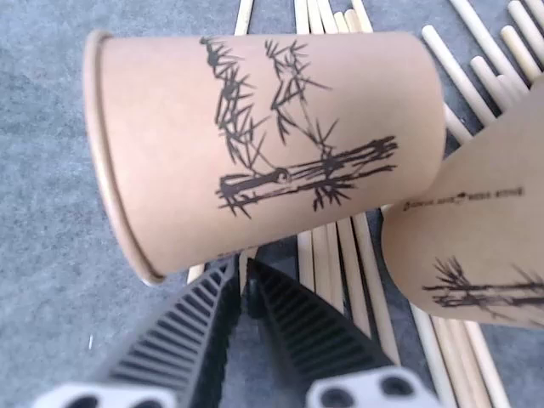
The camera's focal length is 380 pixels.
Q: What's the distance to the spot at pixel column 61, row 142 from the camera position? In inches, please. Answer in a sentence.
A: The spot at pixel column 61, row 142 is at a depth of 6.3 in.
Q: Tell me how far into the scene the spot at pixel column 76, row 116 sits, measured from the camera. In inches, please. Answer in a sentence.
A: The spot at pixel column 76, row 116 appears at a camera distance of 6.4 in.
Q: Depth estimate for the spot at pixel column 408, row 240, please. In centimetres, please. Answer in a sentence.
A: Measured from the camera, the spot at pixel column 408, row 240 is 12.5 cm away.
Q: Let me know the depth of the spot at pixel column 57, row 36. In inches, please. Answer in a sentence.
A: The z-distance from the camera to the spot at pixel column 57, row 36 is 6.8 in.
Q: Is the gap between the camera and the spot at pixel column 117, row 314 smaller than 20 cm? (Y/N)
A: Y
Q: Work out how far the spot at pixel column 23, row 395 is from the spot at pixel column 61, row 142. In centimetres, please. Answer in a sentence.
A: The spot at pixel column 23, row 395 and the spot at pixel column 61, row 142 are 9.7 cm apart.
